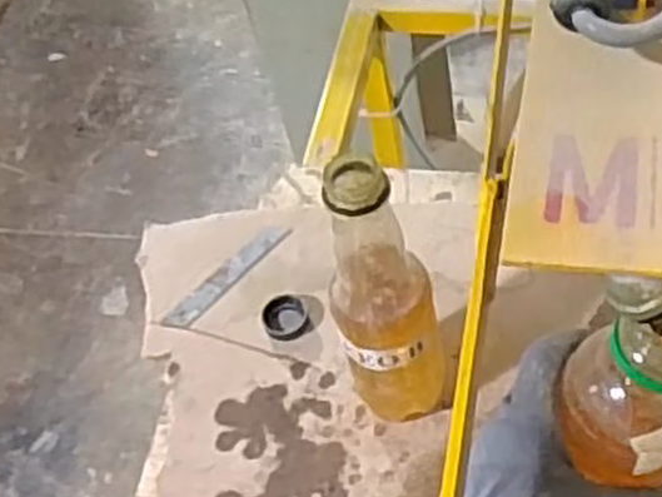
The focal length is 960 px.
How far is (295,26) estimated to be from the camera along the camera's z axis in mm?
1154

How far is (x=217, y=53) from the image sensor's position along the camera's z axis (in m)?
1.970

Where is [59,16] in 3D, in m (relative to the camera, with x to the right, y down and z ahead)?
(-0.577, -0.503, 2.127)

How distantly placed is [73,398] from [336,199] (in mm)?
1232

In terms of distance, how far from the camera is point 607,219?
308 mm

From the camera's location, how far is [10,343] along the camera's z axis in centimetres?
165.2

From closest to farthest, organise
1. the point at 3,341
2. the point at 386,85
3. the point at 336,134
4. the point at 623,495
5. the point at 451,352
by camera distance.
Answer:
1. the point at 623,495
2. the point at 451,352
3. the point at 336,134
4. the point at 386,85
5. the point at 3,341

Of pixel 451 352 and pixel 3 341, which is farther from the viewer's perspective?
pixel 3 341

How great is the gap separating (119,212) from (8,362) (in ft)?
1.035

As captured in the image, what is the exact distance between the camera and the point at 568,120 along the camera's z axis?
1.095 feet

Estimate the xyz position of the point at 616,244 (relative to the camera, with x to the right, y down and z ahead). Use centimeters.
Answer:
(9.2, -0.1, 30.2)

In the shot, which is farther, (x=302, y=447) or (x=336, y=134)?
(x=336, y=134)

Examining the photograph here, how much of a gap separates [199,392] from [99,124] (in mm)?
1366

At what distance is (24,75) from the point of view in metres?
2.009

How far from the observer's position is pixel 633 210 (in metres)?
0.307

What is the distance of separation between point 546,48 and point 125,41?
5.939 ft

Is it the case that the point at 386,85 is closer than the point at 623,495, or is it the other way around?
the point at 623,495

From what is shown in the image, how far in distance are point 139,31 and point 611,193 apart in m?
1.875

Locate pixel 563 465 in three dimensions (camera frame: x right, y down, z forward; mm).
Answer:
(91, 84, 376)

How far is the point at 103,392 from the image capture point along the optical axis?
1592 mm

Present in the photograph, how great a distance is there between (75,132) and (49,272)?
1.038 ft

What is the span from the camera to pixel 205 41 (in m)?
1.996

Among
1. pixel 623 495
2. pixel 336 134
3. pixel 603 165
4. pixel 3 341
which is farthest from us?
pixel 3 341
